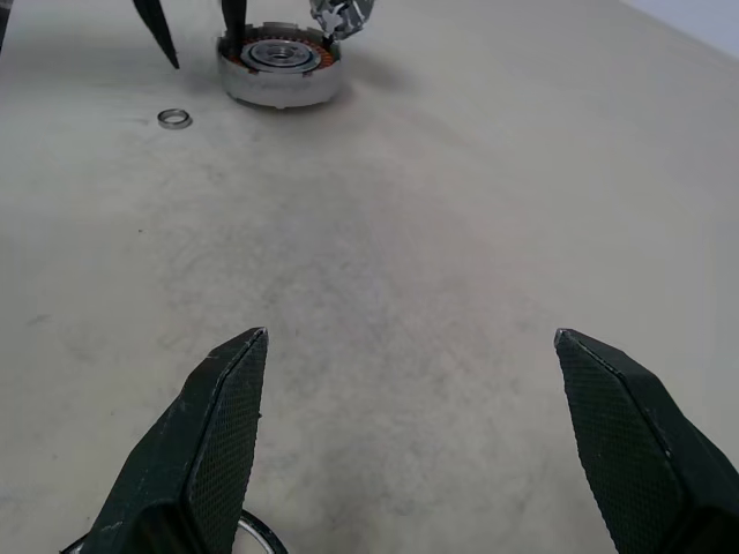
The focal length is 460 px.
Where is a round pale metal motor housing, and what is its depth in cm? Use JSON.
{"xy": [285, 68], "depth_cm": 29.1}
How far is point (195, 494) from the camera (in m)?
0.061
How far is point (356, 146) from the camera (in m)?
0.286
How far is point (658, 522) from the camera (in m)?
0.066
